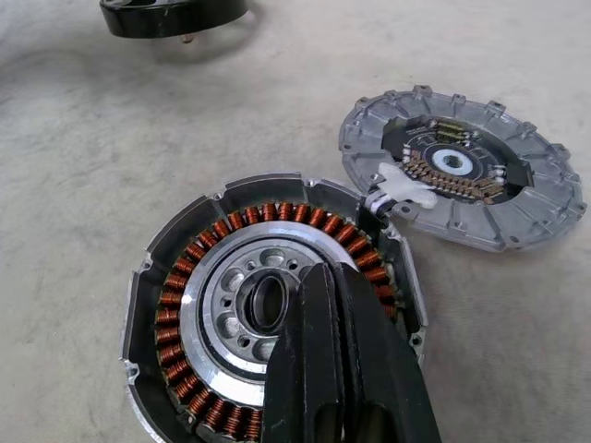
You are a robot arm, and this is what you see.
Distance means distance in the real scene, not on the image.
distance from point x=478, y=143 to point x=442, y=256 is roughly 5.5 cm
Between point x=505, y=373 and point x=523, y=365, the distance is 0.7 cm.
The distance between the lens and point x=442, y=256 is 14.0 cm.
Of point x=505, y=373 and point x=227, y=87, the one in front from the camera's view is point x=505, y=373.
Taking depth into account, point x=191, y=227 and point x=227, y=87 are 11.6 cm apart.
